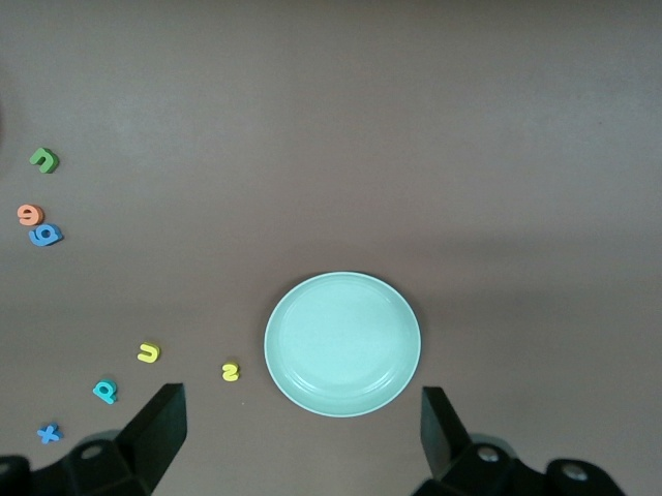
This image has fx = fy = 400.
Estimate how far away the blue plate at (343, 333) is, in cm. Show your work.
True size ≈ 19.7 cm
Edges: (265, 344), (420, 344)
Size in pixels = 420 - 265 = 155 px
Distance from the camera = focal length × true size / size in pixels = 400 × 19.7 / 155 = 50.8 cm
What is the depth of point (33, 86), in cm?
46.5
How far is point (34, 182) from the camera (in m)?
0.487
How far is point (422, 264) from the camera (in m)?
0.508
